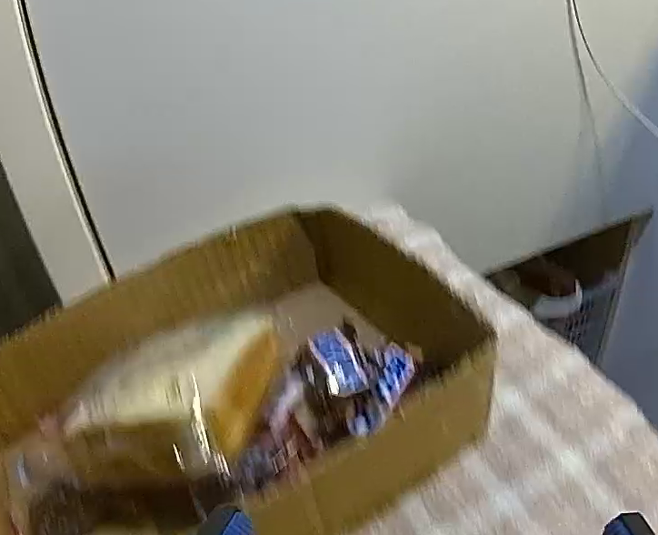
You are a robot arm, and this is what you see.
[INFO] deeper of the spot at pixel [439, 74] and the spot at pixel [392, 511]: the spot at pixel [439, 74]
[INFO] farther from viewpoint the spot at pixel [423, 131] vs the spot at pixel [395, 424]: the spot at pixel [423, 131]
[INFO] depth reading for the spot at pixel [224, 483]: 210 mm
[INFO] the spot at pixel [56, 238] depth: 354 mm
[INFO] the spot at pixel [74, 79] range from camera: 317 mm
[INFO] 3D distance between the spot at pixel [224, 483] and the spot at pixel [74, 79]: 261 mm
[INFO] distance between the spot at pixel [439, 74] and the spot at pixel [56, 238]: 309 mm
